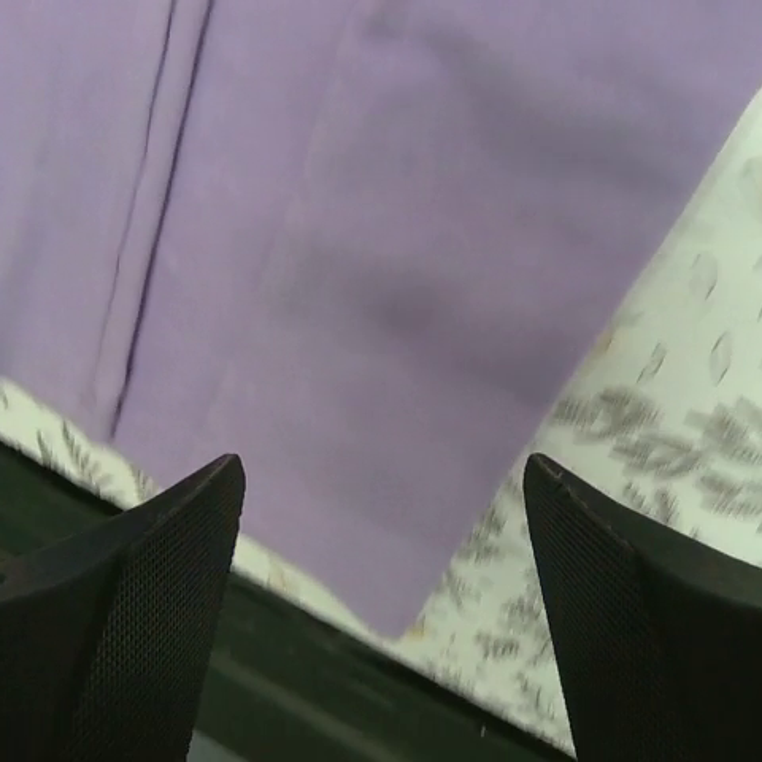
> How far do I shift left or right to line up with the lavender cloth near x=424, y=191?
right: 1.2 cm
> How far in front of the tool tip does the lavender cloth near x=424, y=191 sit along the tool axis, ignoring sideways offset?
about 8.4 cm
